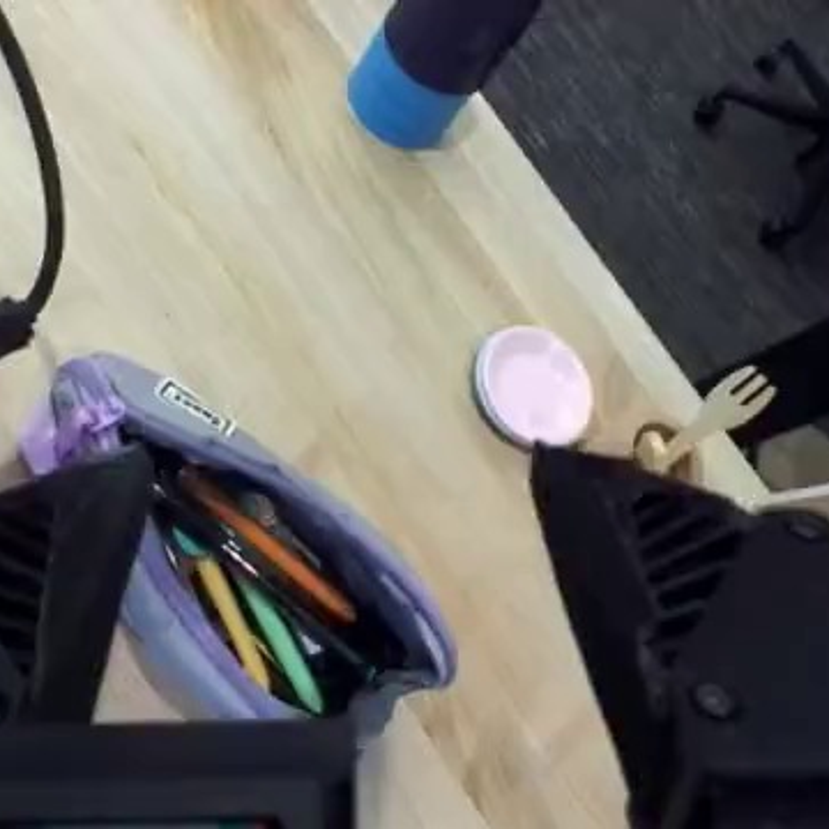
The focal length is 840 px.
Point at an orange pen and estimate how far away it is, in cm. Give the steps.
Position in the image: (279, 556)
Endpoints: (180, 473), (355, 619)
Apparent size = √((355 − 180)² + (619 − 473)²) = 228 px
True size ≈ 11.0 cm
Distance from the camera = focal length × true size / apparent size = 840 × 11.0 / 228 = 40.5 cm
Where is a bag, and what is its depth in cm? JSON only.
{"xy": [116, 404], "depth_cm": 33.0}
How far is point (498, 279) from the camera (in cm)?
55.9
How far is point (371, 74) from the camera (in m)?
0.533
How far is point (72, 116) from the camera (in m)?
0.476
